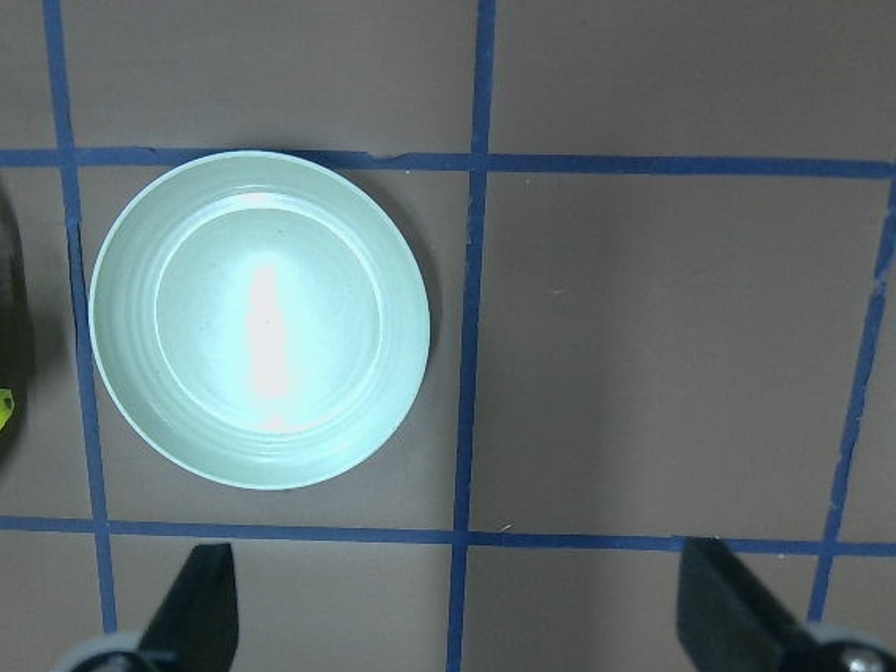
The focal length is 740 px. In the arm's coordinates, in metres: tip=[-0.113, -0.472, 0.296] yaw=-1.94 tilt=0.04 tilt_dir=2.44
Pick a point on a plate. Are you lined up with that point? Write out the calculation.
Plate: pixel (258, 307)
Where the gripper would land: (439, 320)
Offset right in the image ≈ -0.108 m
Offset up in the image ≈ 0.011 m
Image right, in the arm's axes = (cos(yaw), sin(yaw)) = (cos(-1.94), sin(-1.94)) = (-0.361, -0.933)
Image up, in the arm's axes = (-sin(yaw), cos(yaw)) = (0.933, -0.361)
Move = offset right × image right + offset up × image up = -0.108 × (-0.361, -0.933) + 0.011 × (0.933, -0.361) = (0.049, 0.097) m
New position = tip + move = (-0.113, -0.472) + (0.049, 0.097) = (-0.064, -0.375) m
Length of the move = √(0.049² + 0.097²) = 0.109 m
Lined up (within 0.02 m)? 0.109 ≥ 0.02, so no
